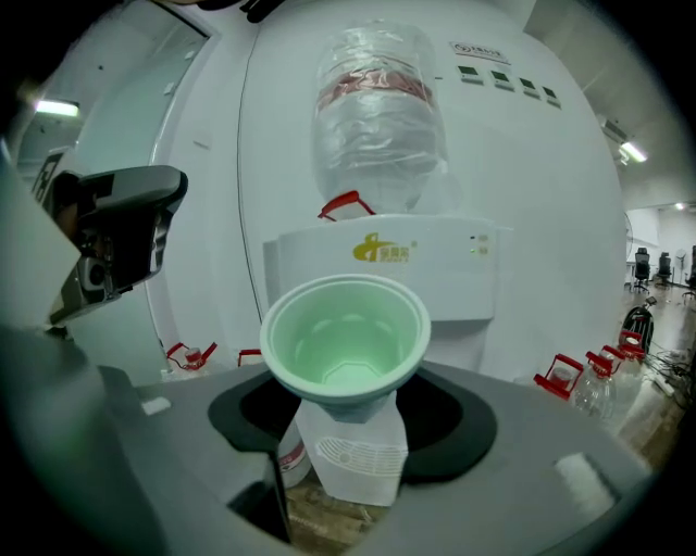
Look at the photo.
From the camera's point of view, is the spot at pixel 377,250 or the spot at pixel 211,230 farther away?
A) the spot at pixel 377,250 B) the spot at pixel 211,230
B) the spot at pixel 211,230
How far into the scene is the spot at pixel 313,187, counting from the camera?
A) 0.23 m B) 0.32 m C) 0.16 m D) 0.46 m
D) 0.46 m
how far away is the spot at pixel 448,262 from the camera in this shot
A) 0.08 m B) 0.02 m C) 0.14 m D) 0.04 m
C) 0.14 m
